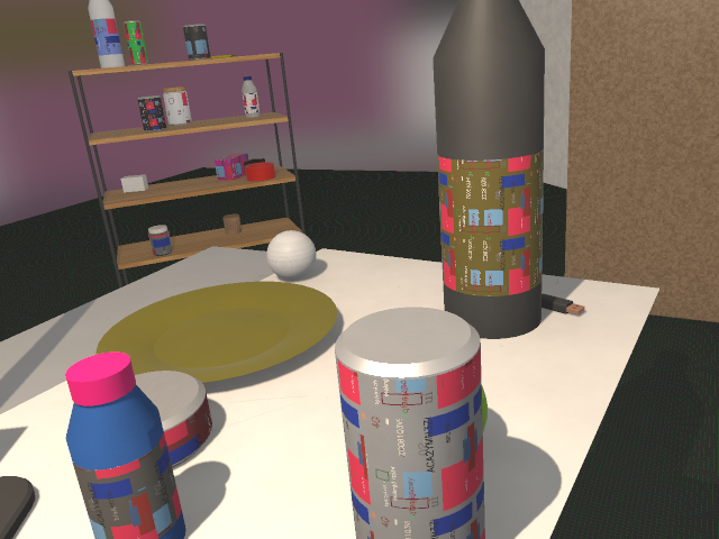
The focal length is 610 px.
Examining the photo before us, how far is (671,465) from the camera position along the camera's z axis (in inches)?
60.59

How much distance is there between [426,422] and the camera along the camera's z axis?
25.6 cm

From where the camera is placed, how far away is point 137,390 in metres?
0.312

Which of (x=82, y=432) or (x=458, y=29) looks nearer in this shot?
(x=82, y=432)

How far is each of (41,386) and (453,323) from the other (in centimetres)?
40.0

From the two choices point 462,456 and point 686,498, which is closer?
point 462,456

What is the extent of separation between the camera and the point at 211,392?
48.7 cm

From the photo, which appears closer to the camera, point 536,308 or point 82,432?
point 82,432

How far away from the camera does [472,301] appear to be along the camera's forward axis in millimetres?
524

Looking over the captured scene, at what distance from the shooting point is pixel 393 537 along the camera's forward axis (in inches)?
11.01

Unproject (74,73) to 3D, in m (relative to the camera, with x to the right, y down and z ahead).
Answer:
(-0.864, -0.595, 1.883)

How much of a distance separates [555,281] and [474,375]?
0.406 meters

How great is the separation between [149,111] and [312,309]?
165.7cm

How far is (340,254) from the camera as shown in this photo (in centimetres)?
78.7

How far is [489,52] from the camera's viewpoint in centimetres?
45.1

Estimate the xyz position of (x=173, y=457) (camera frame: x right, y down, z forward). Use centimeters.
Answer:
(-11.8, 12.0, 39.4)

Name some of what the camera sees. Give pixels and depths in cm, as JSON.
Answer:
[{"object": "plate", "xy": [223, 329], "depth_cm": 58.9}, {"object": "bottle", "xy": [120, 453], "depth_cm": 29.8}, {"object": "can", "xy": [412, 425], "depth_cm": 25.6}, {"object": "plug", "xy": [561, 304], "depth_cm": 56.1}]

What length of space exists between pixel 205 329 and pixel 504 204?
304 mm
